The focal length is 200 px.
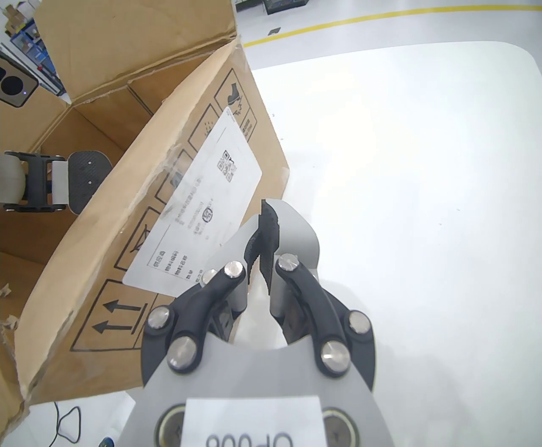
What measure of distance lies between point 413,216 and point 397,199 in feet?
0.08

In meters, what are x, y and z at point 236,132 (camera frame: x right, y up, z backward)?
(-0.022, 0.065, -0.161)

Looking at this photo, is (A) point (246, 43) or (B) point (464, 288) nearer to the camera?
(B) point (464, 288)

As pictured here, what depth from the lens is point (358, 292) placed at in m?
0.18

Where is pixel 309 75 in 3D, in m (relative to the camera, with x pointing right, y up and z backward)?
(0.085, 0.254, -0.361)

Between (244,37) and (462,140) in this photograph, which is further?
(244,37)

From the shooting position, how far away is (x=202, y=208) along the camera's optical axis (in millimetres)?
141

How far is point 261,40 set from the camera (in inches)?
74.63

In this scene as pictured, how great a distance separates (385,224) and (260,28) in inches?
105.82

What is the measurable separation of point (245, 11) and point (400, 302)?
3554mm

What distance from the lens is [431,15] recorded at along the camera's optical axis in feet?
4.07

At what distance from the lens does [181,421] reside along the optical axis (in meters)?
0.05

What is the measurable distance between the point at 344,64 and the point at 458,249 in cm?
34.1

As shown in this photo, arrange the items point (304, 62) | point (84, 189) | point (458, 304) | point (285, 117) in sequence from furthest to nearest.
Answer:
point (304, 62) > point (285, 117) > point (84, 189) > point (458, 304)

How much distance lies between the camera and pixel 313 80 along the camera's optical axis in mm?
350

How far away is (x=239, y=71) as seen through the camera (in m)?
0.15

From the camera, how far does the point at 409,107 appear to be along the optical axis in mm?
253

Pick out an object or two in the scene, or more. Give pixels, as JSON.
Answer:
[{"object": "cable", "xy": [68, 423]}]
